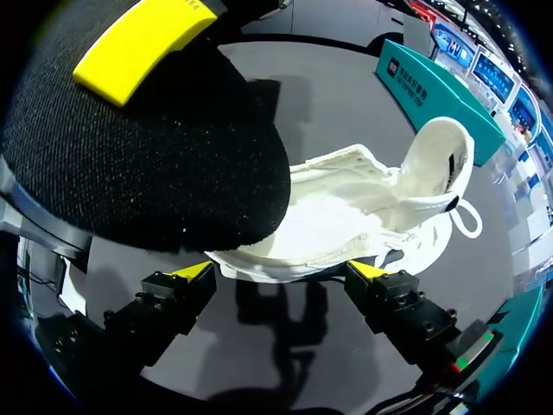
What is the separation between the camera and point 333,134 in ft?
0.922

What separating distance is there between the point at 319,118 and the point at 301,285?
0.879 feet

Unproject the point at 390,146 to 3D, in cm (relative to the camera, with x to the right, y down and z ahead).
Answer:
(19.5, -9.3, 27.6)

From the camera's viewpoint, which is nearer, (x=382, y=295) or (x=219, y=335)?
(x=382, y=295)

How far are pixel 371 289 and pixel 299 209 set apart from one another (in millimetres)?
101

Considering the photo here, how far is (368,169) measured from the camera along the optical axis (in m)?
0.118

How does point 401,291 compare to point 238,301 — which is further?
point 238,301

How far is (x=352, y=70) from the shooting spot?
43.5cm

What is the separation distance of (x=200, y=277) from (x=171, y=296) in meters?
0.028

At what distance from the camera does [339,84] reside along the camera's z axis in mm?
376

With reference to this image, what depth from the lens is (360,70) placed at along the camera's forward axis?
44.5cm

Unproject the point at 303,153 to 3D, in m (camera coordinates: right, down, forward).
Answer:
(0.034, -0.066, 0.260)

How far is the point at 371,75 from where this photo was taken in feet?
1.417

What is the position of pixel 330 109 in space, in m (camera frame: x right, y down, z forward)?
(0.097, -0.173, 0.316)

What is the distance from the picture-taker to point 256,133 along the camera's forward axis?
77mm

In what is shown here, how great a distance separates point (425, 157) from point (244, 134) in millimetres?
107

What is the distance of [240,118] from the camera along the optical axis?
0.070m

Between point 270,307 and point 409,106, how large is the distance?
1.563ft

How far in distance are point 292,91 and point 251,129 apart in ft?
1.113

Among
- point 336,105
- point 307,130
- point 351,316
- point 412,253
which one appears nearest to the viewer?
point 412,253

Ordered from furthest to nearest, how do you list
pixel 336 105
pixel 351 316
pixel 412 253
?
1. pixel 336 105
2. pixel 351 316
3. pixel 412 253

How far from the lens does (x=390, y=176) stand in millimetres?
121
